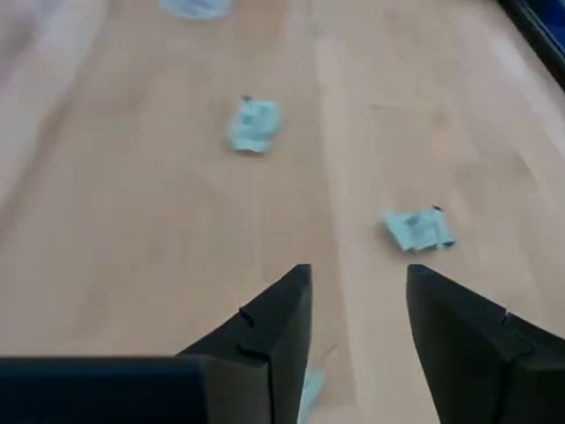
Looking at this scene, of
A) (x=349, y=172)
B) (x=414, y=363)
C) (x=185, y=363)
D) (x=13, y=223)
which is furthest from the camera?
(x=349, y=172)

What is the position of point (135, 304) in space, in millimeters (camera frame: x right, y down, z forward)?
(-77, 49, 209)

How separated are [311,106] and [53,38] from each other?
0.22 meters

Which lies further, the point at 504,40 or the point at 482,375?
the point at 504,40

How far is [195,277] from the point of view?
223 millimetres

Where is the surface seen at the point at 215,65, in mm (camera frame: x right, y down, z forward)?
(-59, -132, 350)

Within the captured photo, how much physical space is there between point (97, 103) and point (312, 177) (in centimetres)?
16.9

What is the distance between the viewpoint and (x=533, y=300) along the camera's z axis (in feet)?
0.80

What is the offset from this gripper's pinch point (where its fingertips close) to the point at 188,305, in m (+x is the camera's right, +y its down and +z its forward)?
(-0.072, 0.032, 0.105)

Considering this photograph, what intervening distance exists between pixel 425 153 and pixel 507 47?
29.7 centimetres

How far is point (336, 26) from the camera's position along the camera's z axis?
1.422 feet

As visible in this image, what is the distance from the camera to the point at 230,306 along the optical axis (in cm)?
21.5

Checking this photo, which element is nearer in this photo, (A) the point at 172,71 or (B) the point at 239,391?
(B) the point at 239,391

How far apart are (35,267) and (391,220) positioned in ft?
0.71

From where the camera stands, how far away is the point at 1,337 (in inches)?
7.55

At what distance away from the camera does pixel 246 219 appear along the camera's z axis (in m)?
0.25

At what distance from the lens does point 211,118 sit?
30.6 centimetres

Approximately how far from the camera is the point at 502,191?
307 millimetres

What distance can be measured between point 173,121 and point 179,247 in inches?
4.41

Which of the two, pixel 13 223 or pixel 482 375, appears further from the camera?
pixel 13 223

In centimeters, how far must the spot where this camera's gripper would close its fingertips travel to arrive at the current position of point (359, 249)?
14.7

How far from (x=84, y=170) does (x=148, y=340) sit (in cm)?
12.4

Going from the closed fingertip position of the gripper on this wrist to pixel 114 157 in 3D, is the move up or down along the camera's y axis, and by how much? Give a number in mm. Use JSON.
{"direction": "up", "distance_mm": 56}

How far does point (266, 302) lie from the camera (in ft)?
0.26

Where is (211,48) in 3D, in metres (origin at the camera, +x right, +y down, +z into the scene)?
(-0.065, -0.153, 0.365)

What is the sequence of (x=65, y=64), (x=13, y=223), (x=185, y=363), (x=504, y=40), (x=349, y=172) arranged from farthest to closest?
(x=504, y=40) → (x=65, y=64) → (x=349, y=172) → (x=13, y=223) → (x=185, y=363)

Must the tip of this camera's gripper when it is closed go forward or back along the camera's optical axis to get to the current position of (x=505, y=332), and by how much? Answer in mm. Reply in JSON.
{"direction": "back", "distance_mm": 45}
